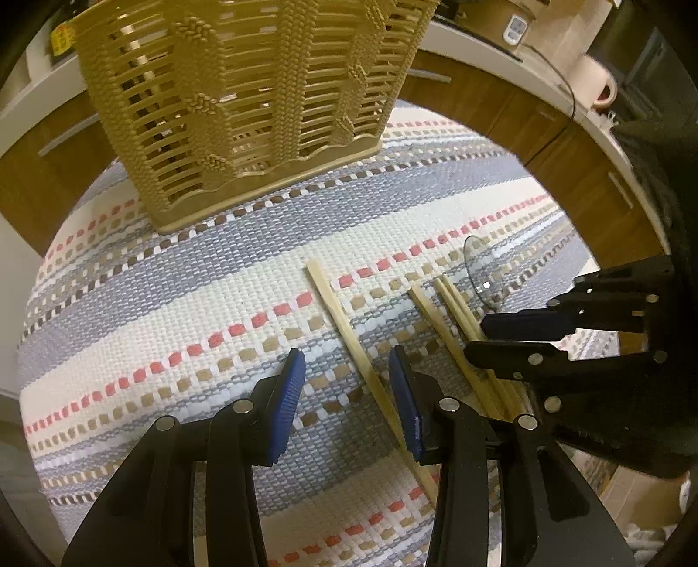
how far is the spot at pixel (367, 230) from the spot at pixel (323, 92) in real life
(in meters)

0.088 m

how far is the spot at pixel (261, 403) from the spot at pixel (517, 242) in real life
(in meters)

0.220 m

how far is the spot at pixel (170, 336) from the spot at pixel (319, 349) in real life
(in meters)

0.081 m

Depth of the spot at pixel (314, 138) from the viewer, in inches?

5.7 in

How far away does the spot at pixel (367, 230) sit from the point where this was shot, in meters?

0.164 m

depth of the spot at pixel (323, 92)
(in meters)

0.114 m

